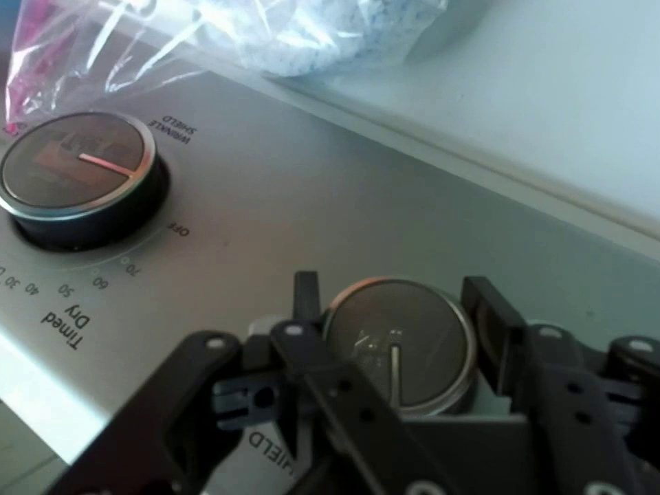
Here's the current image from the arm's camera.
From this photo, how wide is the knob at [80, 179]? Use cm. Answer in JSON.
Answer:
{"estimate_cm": 6.1}
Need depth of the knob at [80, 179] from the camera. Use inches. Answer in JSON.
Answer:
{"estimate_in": 8.0}
